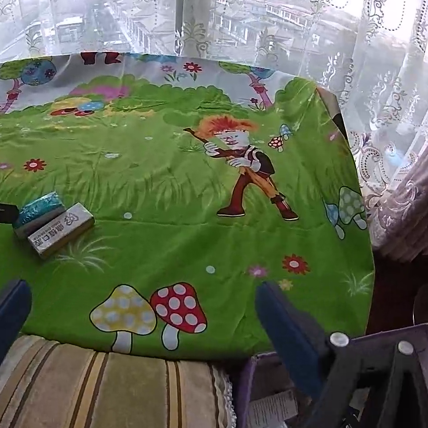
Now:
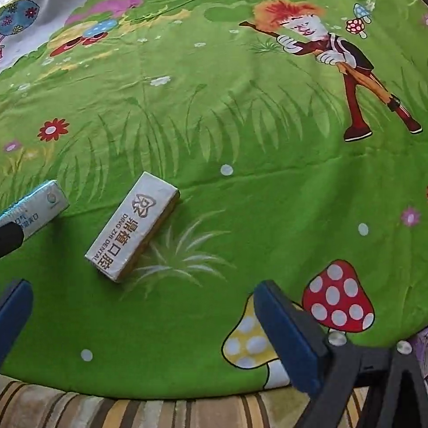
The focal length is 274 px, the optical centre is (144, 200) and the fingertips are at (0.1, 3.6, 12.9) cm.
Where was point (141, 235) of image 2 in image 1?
[63, 234]
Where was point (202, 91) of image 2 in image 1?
[134, 168]
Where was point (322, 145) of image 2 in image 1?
[199, 214]
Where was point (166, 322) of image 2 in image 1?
[62, 289]
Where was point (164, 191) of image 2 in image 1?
[85, 214]
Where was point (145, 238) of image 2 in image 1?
[65, 236]
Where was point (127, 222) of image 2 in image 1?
[58, 225]
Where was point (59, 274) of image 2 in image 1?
[10, 245]
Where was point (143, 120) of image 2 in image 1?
[91, 176]
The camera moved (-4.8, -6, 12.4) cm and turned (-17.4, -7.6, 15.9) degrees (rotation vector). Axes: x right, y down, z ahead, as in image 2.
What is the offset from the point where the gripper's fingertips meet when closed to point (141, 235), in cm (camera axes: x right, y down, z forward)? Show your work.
In image 1: (63, 234)
Lens distortion: small
Corrected for the turn = (63, 234) rotated by (17.4, 7.6, -15.9) degrees = (102, 167)
Shift in y = 167 - 235 = -68 px
Pixels from centre = 167 - 200 = -33 px
Depth = (focal length * move down - pixels from centre * move ahead) / shift = (274 * (-6) - (-33) * 12.4) / (-68) = (-1644 - (-409.2)) / (-68) = -1234.8 / (-68) = 18.2 cm
Right of the camera = (x - centre x) * depth / focal length = (141 - 144) * 18.2 / 274 = -0.2 cm
Down from the camera = (y - centre y) * depth / focal length = (235 - 200) * 18.2 / 274 = 2.3 cm
From the fingertips = (right, down, depth) - fingertips = (-0.2, 2.3, 18.2) - (0.1, 3.6, 12.9) = (-0.3, -1.3, 5.3) cm
Between the fingers? no
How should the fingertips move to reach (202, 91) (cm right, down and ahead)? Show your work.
In image 1: (134, 168)
Lens distortion: too large to triangulate
Depth by eye: about 24.4 cm
Right of the camera: about 5.6 cm
Down from the camera: about -10.5 cm
From the fingertips = (right, down, depth) - fingertips = (5.6, -10.5, 24.4) - (0.1, 3.6, 12.9) = (5.5, -14.1, 11.5) cm
Between the fingers? no
